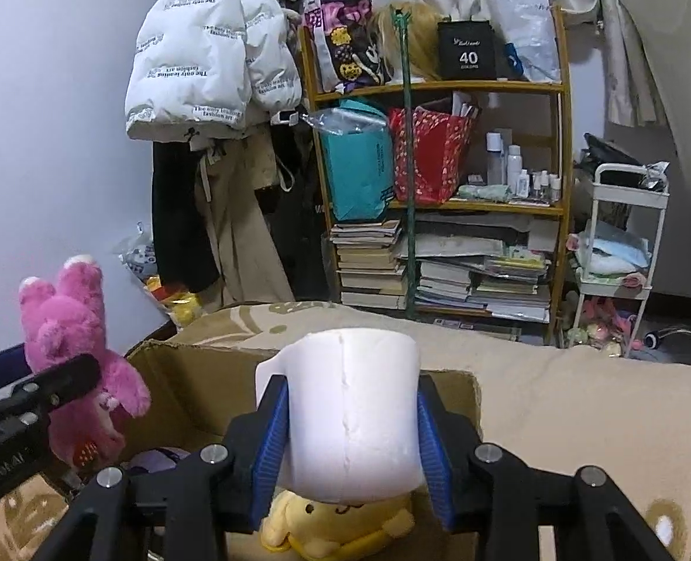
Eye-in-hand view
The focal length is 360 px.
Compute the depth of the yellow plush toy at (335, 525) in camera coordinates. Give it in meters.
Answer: 0.179 m
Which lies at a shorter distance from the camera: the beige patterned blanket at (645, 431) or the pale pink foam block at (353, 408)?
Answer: the pale pink foam block
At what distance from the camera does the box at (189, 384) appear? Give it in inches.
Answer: 10.3 in
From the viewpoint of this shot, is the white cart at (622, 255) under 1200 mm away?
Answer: yep
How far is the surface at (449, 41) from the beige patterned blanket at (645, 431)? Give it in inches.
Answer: 35.6 in
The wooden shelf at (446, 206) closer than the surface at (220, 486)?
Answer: nope
